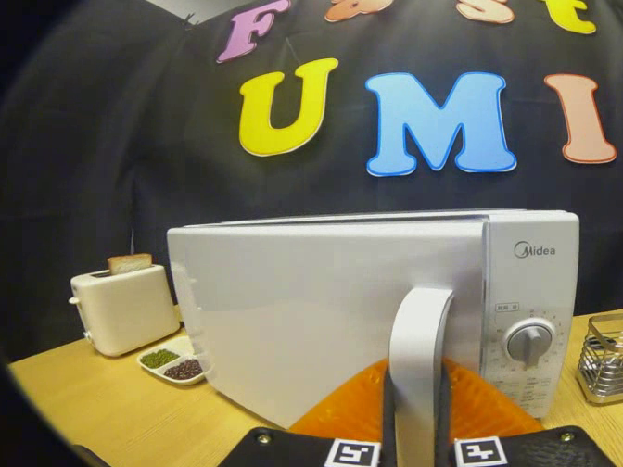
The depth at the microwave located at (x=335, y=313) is 15.5 centimetres.
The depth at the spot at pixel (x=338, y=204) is 69.1 centimetres.
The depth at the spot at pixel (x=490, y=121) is 54.7 centimetres.
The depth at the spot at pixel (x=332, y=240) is 15.2 centimetres.
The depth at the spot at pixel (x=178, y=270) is 29.1 centimetres.
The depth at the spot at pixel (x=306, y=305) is 16.7 centimetres.
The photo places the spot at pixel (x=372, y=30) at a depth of 68.1 centimetres.
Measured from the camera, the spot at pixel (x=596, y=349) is 19.2 centimetres away.
